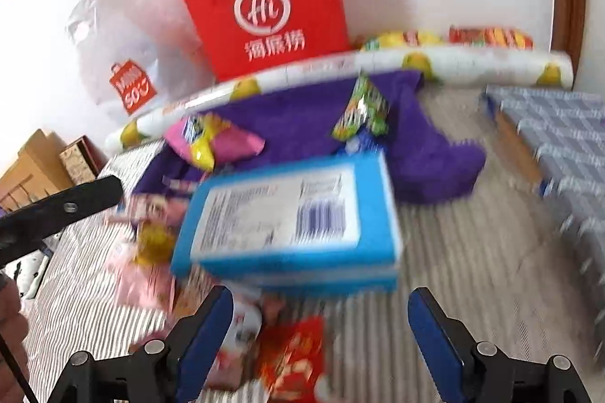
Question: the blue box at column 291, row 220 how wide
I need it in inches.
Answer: The blue box at column 291, row 220 measures 3.9 inches across.

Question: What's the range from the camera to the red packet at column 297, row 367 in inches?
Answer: The red packet at column 297, row 367 lies at roughly 5.9 inches from the camera.

